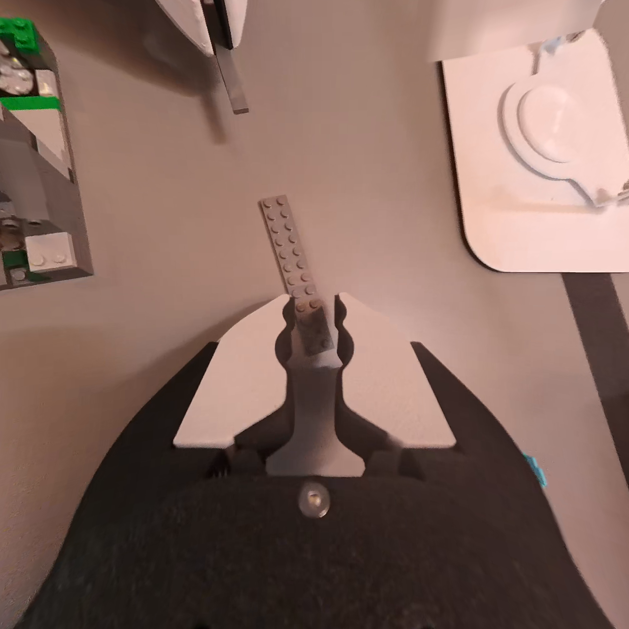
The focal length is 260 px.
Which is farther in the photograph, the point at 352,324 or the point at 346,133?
the point at 346,133

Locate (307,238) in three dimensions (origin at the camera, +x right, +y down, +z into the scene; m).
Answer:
(-0.004, -0.046, 0.161)

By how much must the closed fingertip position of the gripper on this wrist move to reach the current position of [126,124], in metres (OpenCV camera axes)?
(-0.106, -0.099, 0.005)

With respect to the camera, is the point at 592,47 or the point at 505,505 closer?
the point at 505,505

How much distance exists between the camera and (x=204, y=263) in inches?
5.80

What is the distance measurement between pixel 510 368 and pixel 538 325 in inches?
1.55

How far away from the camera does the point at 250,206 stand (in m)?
0.157

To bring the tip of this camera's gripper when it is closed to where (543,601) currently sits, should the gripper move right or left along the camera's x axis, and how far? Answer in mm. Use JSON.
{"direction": "right", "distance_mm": 33}

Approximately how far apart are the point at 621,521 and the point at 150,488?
0.286 m

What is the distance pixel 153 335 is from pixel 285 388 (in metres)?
0.097

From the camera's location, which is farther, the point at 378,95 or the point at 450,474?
the point at 378,95

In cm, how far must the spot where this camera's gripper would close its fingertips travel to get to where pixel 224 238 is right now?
6.3

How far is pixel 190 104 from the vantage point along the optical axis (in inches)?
6.20

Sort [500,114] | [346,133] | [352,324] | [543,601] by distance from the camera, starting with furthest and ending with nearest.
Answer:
[500,114], [346,133], [352,324], [543,601]

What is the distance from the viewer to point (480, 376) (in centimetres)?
17.1

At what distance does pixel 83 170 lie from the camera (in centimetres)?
14.1

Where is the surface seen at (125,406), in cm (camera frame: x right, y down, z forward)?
(-9.4, 4.6, 13.1)

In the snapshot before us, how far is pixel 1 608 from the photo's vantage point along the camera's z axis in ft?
0.367

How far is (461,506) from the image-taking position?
4.9 centimetres

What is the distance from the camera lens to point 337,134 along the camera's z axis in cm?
17.4

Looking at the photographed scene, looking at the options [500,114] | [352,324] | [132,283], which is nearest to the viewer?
[352,324]

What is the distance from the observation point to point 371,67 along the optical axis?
0.187 m

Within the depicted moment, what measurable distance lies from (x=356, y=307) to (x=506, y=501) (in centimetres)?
7.7

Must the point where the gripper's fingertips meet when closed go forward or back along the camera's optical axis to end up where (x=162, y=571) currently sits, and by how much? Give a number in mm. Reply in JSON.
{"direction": "back", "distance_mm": 103}

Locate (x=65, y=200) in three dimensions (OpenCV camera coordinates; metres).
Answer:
(-0.119, -0.054, 0.126)

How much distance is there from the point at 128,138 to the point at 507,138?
10.04 inches

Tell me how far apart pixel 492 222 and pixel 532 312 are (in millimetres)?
69
